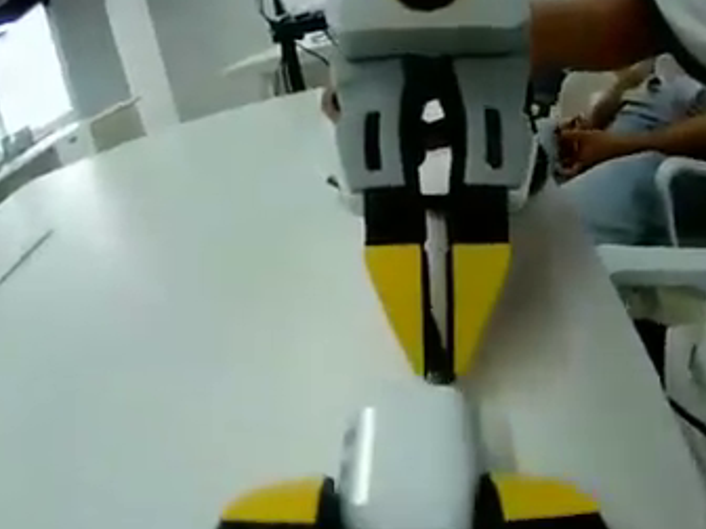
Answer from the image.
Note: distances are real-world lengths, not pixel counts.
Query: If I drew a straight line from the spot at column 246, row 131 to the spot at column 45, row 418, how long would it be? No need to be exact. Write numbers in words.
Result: Forty-nine centimetres.
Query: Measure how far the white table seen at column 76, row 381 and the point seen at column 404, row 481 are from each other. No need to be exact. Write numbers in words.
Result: Twenty-two centimetres.
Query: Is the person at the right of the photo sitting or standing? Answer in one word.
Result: Sitting
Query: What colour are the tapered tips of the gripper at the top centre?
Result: Yellow and black
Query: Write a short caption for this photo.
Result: Two grippers meeting over a white table
